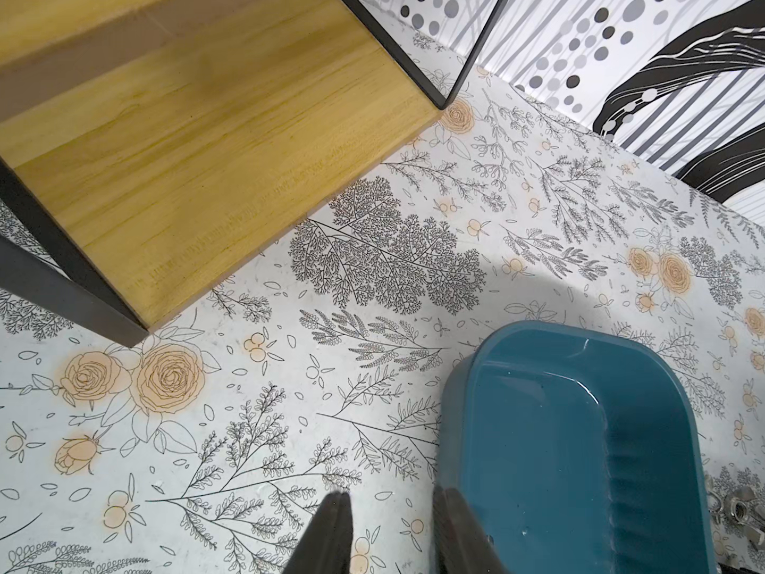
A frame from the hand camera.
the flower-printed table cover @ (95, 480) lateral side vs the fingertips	left
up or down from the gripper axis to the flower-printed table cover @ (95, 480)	down
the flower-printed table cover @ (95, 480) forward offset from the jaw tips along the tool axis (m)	0.070
